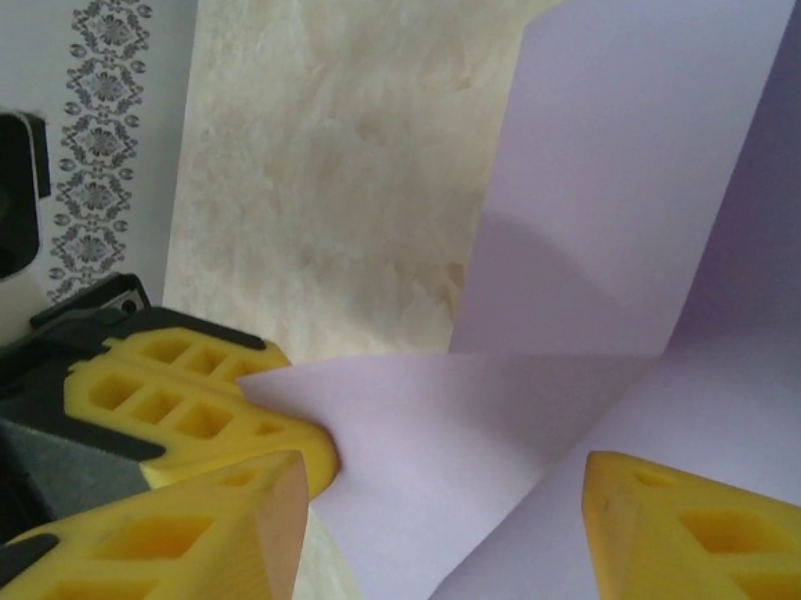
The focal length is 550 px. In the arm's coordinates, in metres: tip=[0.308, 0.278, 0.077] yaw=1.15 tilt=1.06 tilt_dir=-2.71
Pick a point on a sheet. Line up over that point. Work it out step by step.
Sheet: pixel (455, 420)
Spot straight below the gripper: (536, 464)
Offset right in the image ~ -0.012 m
Offset up in the image ~ 0.008 m
Image right, in the arm's axes = (cos(yaw), sin(yaw)) = (cos(1.15), sin(1.15)) = (0.408, 0.913)
Image up, in the arm's axes = (-sin(yaw), cos(yaw)) = (-0.913, 0.408)
Move = offset right * image right + offset up * image up = -0.012 * (0.408, 0.913) + 0.008 * (-0.913, 0.408) = (-0.012, -0.008) m
Goal = tip + move = (0.308, 0.278) + (-0.012, -0.008) = (0.296, 0.270) m
Length of the move = sqrt((-0.012)**2 + (-0.008)**2) = 0.014 m
Lined up before the move (within 0.02 m)? 0.014 < 0.02, so yes
